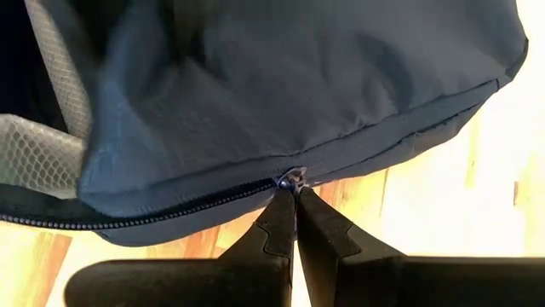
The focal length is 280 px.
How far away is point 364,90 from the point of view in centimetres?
15.3

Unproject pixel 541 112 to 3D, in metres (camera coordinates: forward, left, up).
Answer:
(0.299, -0.294, 0.045)

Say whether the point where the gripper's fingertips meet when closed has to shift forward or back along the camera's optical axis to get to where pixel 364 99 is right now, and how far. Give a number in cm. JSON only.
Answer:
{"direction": "forward", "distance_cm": 4.3}

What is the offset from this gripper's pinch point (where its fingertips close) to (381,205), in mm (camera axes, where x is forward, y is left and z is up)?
(126, -83, -24)

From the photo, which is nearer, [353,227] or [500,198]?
[353,227]

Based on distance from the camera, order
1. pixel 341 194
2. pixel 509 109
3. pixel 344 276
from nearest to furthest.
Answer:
pixel 344 276
pixel 341 194
pixel 509 109

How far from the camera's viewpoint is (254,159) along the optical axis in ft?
0.425

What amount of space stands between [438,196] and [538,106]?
0.574 feet

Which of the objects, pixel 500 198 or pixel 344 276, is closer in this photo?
pixel 344 276

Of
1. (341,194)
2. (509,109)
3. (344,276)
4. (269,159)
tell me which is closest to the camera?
(344,276)

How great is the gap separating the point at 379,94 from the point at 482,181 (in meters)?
0.191

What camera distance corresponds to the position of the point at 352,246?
62 millimetres

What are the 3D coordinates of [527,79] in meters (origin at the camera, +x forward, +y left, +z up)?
(0.303, -0.283, 0.083)

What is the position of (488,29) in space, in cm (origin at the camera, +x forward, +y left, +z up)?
(15.0, -11.9, 6.9)

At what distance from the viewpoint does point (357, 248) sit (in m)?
0.061

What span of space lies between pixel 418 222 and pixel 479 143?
0.110 metres

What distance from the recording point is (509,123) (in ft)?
0.938

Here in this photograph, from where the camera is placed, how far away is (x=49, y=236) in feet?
0.574

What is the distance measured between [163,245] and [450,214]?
0.246 metres

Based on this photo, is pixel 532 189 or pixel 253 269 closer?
pixel 253 269

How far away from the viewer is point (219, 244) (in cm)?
19.9

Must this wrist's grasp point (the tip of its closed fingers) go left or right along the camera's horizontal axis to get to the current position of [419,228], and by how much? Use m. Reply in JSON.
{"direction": "right", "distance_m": 0.118}

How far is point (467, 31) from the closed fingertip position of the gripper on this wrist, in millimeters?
135

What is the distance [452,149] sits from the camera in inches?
10.36

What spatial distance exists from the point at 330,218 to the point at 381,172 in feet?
0.599

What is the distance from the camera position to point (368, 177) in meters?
0.237
